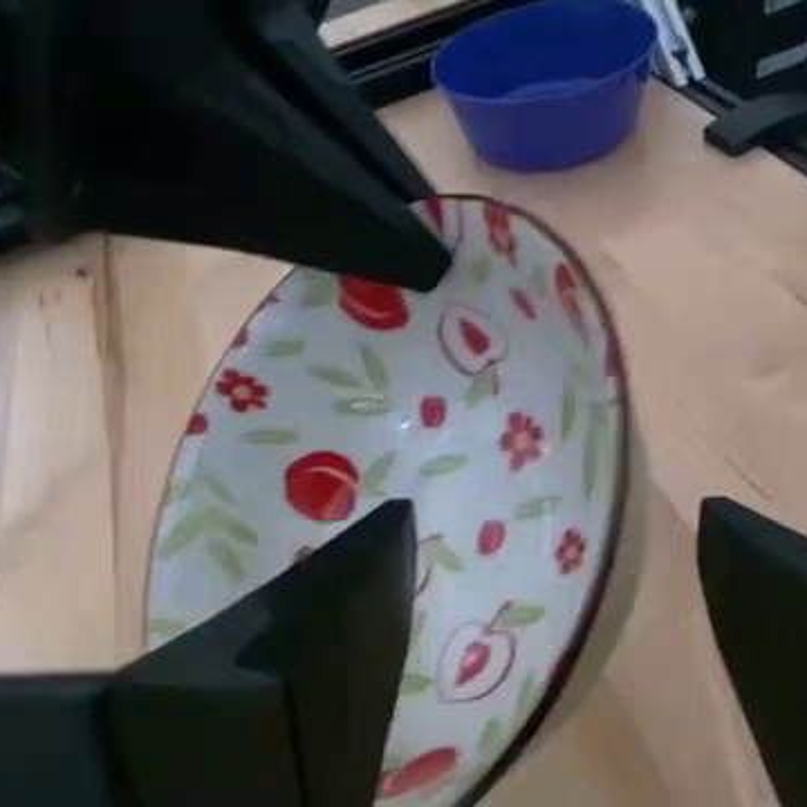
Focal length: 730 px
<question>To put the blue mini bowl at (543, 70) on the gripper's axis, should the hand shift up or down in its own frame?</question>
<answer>Up</answer>
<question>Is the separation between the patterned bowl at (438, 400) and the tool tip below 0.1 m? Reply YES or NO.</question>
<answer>YES</answer>
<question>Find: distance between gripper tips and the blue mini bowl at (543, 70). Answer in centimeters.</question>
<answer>Approx. 39.0 cm</answer>
